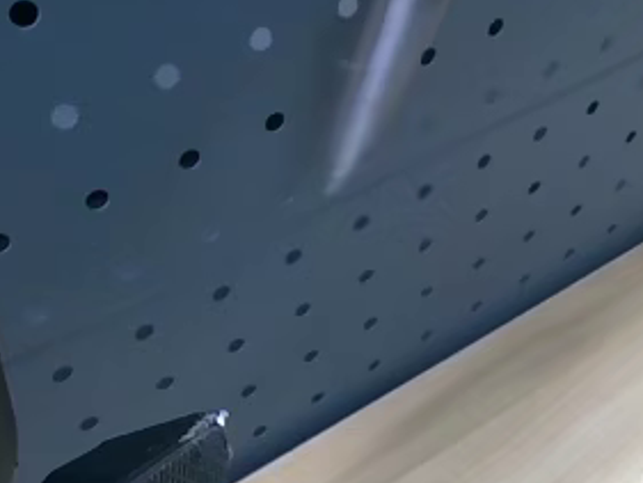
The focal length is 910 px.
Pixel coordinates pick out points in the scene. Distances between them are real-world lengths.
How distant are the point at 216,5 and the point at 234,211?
0.058 metres

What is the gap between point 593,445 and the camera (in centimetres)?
30.4

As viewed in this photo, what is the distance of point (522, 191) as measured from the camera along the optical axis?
304 mm

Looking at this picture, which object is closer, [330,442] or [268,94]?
[268,94]

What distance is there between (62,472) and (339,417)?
250mm

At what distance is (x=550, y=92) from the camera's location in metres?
0.279

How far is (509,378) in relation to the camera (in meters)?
0.327

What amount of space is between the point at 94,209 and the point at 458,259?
0.135m

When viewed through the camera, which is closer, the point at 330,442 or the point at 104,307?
the point at 104,307

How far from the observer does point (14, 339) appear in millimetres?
230

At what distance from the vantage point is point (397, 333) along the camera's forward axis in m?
0.317

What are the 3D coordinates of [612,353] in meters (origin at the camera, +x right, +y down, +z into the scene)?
(0.109, 0.042, 0.330)

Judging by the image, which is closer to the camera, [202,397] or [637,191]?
[202,397]

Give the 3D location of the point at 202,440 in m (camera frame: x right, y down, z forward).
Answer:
(-0.012, 0.021, 0.096)

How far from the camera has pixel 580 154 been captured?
308mm

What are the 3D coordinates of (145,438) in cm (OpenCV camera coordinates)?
(-1.8, 2.0, 9.4)

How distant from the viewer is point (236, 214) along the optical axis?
0.242 m

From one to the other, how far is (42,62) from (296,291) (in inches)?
4.28

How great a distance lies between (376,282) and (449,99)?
0.220 feet

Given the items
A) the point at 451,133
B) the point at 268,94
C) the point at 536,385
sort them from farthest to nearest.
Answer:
the point at 536,385
the point at 451,133
the point at 268,94

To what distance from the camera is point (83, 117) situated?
202mm

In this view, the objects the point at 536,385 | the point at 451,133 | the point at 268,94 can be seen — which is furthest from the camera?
the point at 536,385

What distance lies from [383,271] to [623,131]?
0.332 feet
